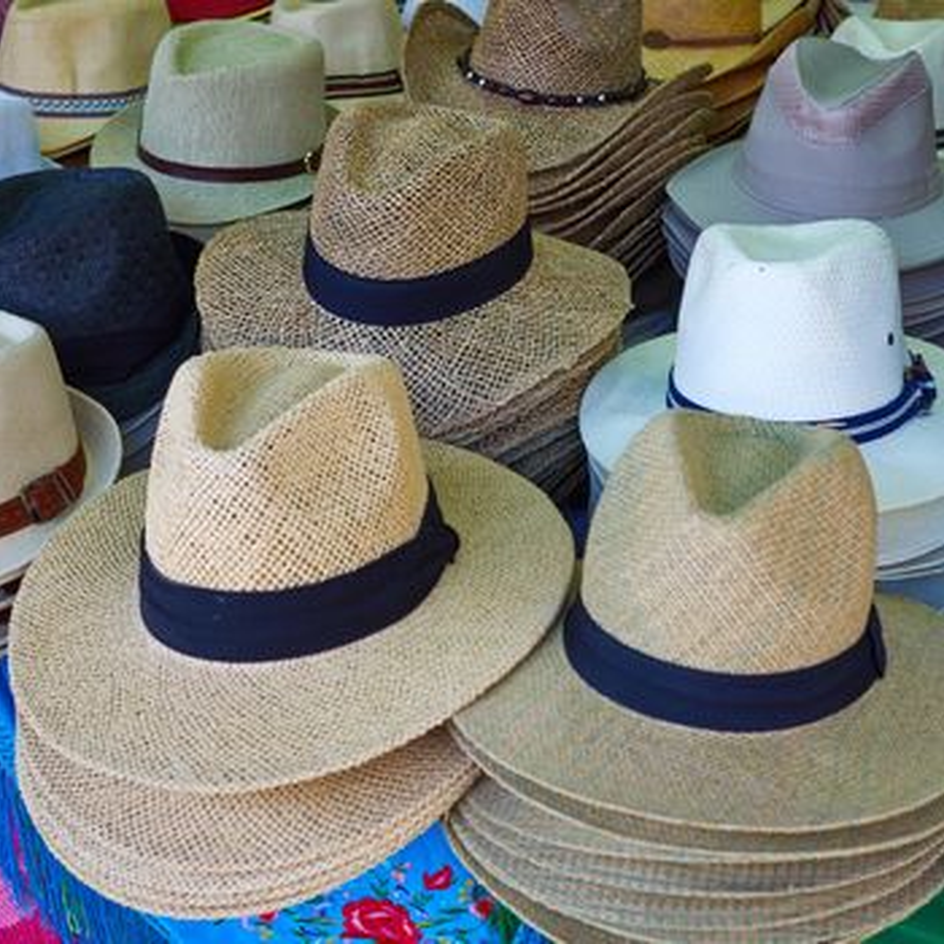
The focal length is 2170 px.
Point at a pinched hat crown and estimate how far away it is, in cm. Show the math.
Pixel: (734, 546)
Edges: (586, 548), (872, 540)
Size in pixels = √((872 − 586)² + (548 − 540)²) = 286 px
True size ≈ 15.4 cm
Distance = focal length × true size / size in pixels = 2170 × 15.4 / 286 = 116.8 cm
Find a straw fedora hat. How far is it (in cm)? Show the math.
Pixel: (265, 570)
Edges: (17, 683), (535, 489)
Size in pixels = √((535 − 17)² + (683 − 489)²) = 553 px
True size ≈ 31.8 cm
Distance = focal length × true size / size in pixels = 2170 × 31.8 / 553 = 124.8 cm
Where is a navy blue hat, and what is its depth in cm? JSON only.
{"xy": [90, 279], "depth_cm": 157.6}
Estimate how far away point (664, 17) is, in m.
1.944
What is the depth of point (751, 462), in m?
1.220
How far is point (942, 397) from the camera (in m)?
1.440
